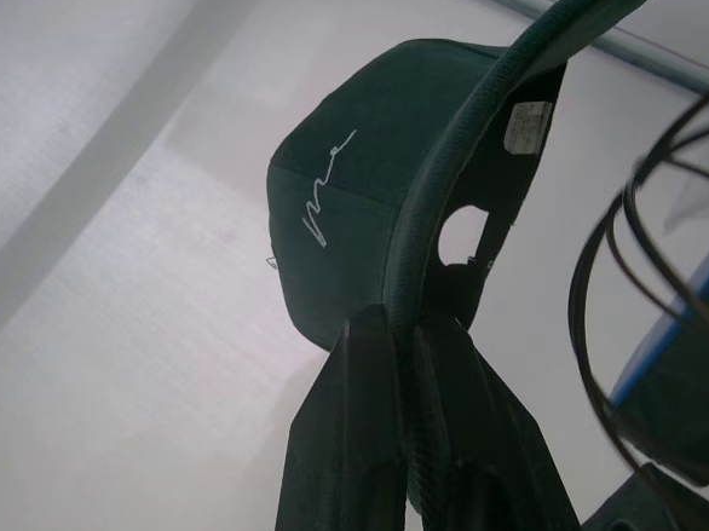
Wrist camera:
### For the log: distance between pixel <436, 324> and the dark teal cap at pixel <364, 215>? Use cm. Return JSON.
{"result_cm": 6.0}

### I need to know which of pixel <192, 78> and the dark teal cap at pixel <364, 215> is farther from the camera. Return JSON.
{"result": "pixel <192, 78>"}

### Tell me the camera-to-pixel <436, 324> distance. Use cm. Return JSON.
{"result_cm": 8.6}

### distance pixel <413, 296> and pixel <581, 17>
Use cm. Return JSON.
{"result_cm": 5.6}

